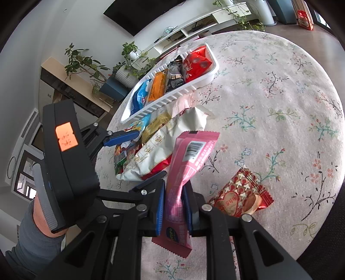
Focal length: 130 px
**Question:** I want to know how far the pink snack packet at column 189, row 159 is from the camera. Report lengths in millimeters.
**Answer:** approximately 101mm

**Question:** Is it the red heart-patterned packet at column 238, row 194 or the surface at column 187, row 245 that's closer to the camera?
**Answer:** the surface at column 187, row 245

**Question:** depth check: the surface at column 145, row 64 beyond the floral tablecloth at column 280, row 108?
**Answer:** yes

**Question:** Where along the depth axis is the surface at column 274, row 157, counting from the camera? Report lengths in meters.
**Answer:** approximately 0.105m

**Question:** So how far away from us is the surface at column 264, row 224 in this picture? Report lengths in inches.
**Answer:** approximately 3.2in

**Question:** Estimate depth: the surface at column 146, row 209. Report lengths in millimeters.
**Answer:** approximately 74mm

